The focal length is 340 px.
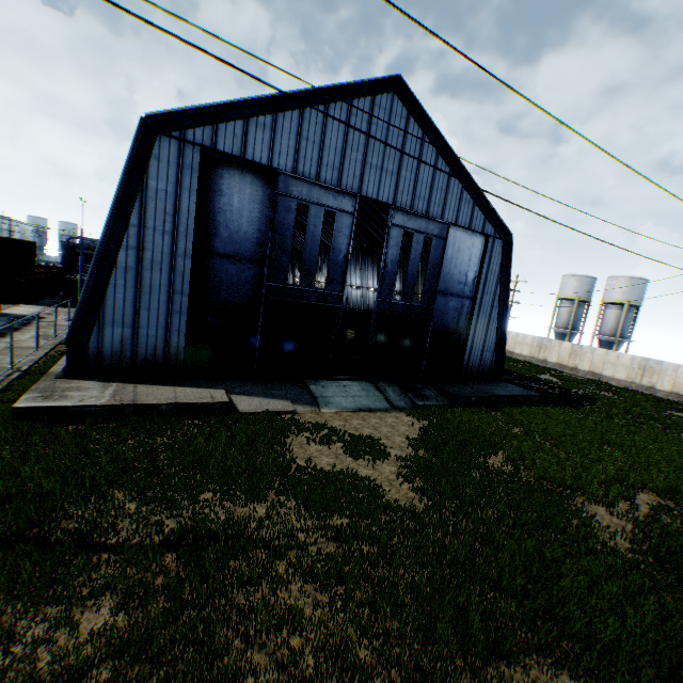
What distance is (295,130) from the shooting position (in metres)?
16.7

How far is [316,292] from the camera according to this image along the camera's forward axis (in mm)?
18781

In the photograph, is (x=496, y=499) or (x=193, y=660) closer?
(x=193, y=660)

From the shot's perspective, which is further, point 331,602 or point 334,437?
point 334,437

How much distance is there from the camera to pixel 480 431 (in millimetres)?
16266

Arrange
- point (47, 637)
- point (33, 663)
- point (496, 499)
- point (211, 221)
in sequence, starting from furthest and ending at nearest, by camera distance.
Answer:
point (211, 221)
point (496, 499)
point (47, 637)
point (33, 663)

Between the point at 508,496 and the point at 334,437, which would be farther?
the point at 334,437

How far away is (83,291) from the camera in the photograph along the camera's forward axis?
45.5 feet

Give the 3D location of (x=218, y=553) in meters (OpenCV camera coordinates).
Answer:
(-2.60, 4.46, 7.19)

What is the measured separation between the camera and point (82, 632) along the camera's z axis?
5363 mm

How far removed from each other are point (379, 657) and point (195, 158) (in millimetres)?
17764

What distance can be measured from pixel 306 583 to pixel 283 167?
55.3 feet

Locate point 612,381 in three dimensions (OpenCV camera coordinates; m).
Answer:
(29.58, 4.38, 37.34)

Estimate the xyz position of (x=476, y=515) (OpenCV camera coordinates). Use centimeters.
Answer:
(379, 490, 959)

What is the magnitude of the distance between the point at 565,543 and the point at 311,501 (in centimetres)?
704

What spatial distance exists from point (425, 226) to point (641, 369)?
30.9 metres

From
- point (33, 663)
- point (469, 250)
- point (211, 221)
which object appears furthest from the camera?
point (469, 250)

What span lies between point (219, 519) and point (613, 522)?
1203 cm

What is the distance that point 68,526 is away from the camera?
6824 millimetres

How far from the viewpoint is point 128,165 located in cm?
1372

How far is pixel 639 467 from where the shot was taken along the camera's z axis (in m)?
15.0

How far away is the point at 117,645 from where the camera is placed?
523cm

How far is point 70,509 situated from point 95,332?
30.6 ft
